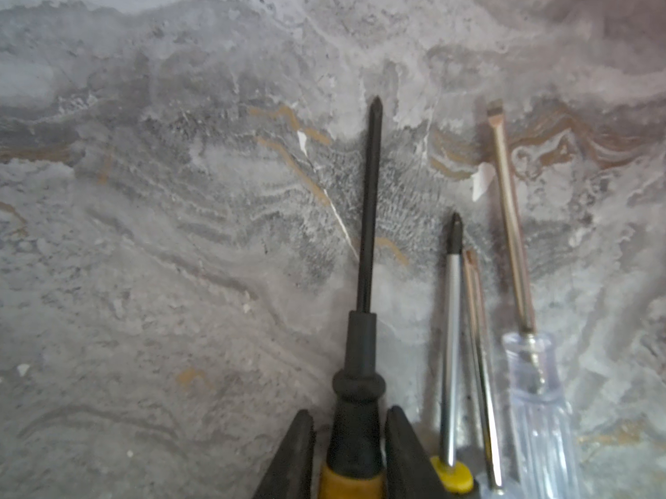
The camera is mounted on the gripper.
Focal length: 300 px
how far away is the black-yellow screwdriver seen at (356, 385) from the camera in this shot
Answer in centimetres. If something is missing from the image, reply "none".
=> The estimated depth of the black-yellow screwdriver seen at (356, 385) from the camera is 8.5 cm.
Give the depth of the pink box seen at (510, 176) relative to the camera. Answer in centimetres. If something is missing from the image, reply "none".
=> none
